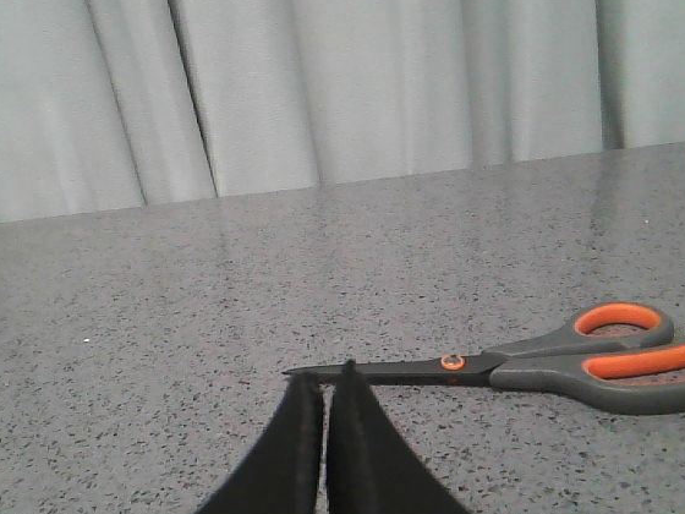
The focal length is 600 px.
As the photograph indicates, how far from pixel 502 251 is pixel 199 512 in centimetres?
37.2

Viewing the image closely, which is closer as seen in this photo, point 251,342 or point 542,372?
point 542,372

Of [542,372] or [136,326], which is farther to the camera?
[136,326]

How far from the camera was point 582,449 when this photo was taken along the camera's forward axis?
23.7 cm

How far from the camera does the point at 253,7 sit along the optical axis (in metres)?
0.542

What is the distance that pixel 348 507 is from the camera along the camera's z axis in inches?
3.26

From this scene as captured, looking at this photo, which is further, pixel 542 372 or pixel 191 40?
pixel 191 40

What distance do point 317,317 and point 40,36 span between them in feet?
1.299

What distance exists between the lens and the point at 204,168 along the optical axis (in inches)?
23.60

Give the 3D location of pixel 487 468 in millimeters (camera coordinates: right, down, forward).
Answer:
(55, 79, 232)

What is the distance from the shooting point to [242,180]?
60.3cm

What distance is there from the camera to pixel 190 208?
58.3cm

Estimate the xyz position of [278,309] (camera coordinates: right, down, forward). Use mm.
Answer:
(-39, 32, 368)

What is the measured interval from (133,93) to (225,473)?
435 mm

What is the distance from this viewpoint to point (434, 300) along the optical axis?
36.1 cm

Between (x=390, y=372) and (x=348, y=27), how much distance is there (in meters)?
0.402

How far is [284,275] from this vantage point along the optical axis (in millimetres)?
414

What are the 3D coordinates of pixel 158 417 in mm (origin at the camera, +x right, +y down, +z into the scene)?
(-85, 74, 278)

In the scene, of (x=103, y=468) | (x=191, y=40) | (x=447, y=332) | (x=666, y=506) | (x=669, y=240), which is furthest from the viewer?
(x=191, y=40)

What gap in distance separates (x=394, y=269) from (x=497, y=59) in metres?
0.296

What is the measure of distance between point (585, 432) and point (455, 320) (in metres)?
0.103

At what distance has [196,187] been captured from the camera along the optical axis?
1.974 ft

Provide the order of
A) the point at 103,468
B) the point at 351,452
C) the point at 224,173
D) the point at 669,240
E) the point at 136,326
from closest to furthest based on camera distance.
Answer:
the point at 351,452 < the point at 103,468 < the point at 136,326 < the point at 669,240 < the point at 224,173
